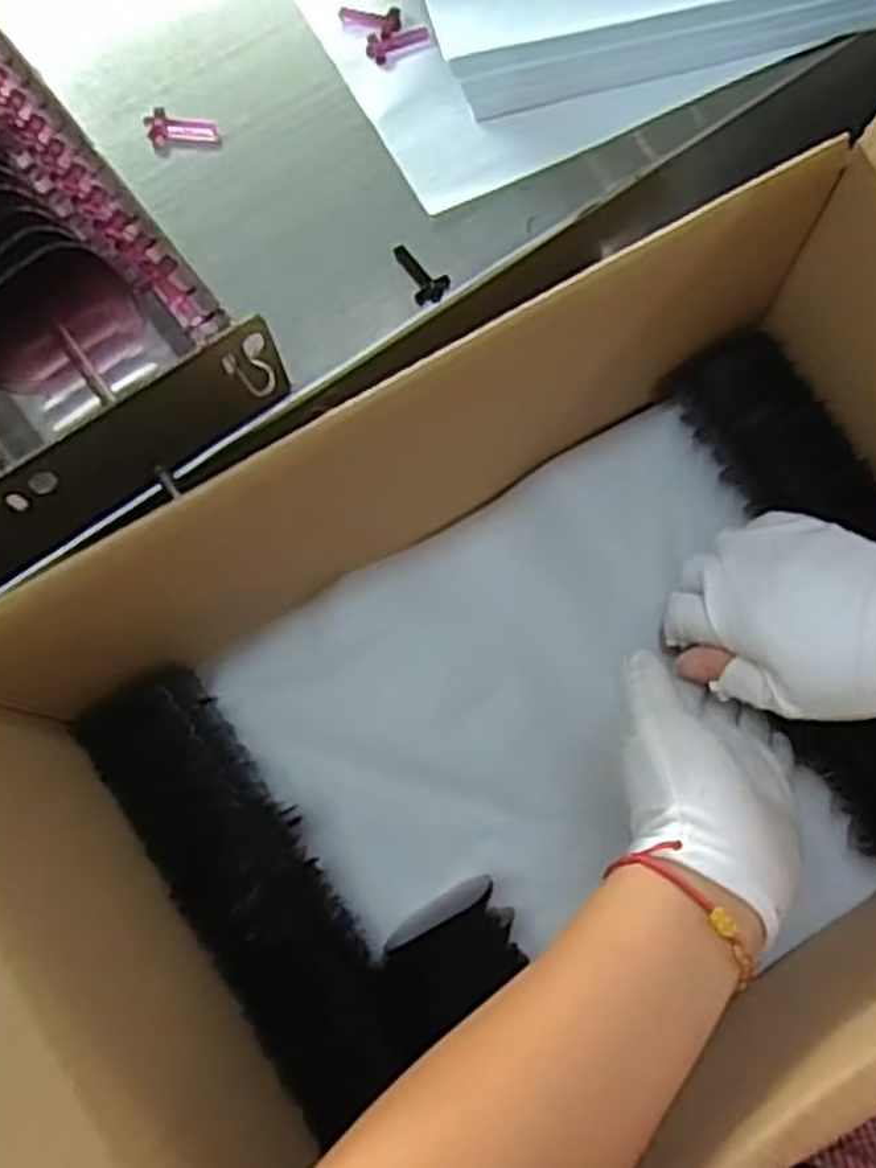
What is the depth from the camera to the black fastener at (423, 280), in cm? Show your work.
Edge pixels: (401, 244), (429, 305)
Physical size parallel to the image plane ≈ 2.9 cm
Apparent size = sqrt((429 - 401)^2 + (305 - 244)^2) = 67 px
Focal length ≈ 940 px
Depth = focal length * physical size / apparent size = 940 * 2.9 / 67 = 40.7 cm
